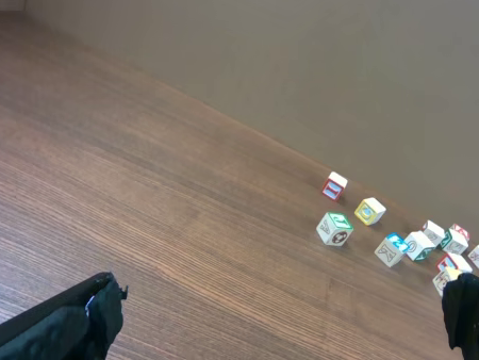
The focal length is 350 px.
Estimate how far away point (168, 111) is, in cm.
53.8
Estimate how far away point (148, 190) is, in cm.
36.9
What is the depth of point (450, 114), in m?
0.57
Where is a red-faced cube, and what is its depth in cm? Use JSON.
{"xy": [336, 182], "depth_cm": 53.2}
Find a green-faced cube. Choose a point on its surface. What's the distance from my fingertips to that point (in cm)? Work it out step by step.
Where the fingertips would meet: pixel (285, 291), depth ~ 9.5 cm
Green-faced cube: pixel (334, 227), depth ~ 42.8 cm
Ahead = object depth - fingertip depth = 42.8 - 9.5 = 33.3 cm
Right of the fingertips ~ 5.7 cm
Down from the fingertips ~ 3.8 cm
Distance = sqrt(ahead**2 + right**2 + down**2) = sqrt(33.3**2 + 5.7**2 + 3.8**2) = 34.0 cm
